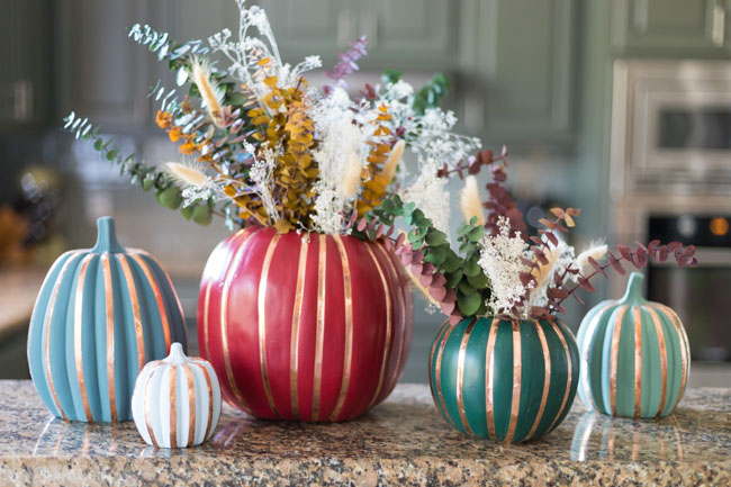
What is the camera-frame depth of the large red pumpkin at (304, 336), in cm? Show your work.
Opposite edges: (197, 324), (412, 324)
Actual size across the view ≈ 21.6 cm
Size in pixels = 412 - 197 = 215 px
Focal length ≈ 780 px
Distance = focal length · actual size / size in pixels = 780 · 21.6 / 215 = 78.4 cm
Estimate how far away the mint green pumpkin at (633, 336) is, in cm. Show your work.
Opposite edges: (633, 271), (633, 418)
Actual size across the view ≈ 15.7 cm
Size in pixels = 418 - 271 = 147 px
Distance = focal length · actual size / size in pixels = 780 · 15.7 / 147 = 83.3 cm
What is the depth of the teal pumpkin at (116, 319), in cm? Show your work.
Opposite edges: (161, 266), (39, 397)
Actual size across the view ≈ 17.8 cm
Size in pixels = √((161 - 39)² + (397 - 266)²) = 179 px
Distance = focal length · actual size / size in pixels = 780 · 17.8 / 179 = 77.6 cm
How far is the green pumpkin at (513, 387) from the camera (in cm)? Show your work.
Opposite edges: (428, 376), (579, 376)
Actual size across the view ≈ 14.2 cm
Size in pixels = 579 - 428 = 151 px
Distance = focal length · actual size / size in pixels = 780 · 14.2 / 151 = 73.4 cm
